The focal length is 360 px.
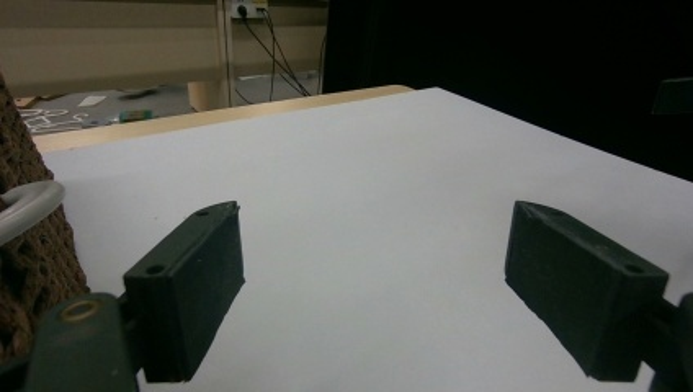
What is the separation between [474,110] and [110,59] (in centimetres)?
140.1

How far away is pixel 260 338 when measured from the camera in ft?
0.69

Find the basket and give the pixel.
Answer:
(23, 252)

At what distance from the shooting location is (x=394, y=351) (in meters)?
0.21

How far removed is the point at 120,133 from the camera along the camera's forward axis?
44.8 centimetres

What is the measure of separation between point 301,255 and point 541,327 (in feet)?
0.58

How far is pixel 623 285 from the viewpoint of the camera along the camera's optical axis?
6.4 cm

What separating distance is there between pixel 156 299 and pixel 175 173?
31.5 cm

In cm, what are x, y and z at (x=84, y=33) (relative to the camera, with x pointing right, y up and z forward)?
(-94.2, 58.5, 126.2)

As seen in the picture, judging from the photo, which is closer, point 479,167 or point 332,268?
point 332,268

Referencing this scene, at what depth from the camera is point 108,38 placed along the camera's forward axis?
131.1cm

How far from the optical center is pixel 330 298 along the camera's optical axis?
0.24 meters

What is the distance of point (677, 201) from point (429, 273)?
1.146 feet

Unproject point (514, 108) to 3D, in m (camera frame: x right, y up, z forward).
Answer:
(0.497, 0.261, 1.051)

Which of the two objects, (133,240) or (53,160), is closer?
(133,240)

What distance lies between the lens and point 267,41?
165.3 cm

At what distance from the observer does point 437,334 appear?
0.23 m

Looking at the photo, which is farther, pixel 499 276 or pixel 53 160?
pixel 53 160
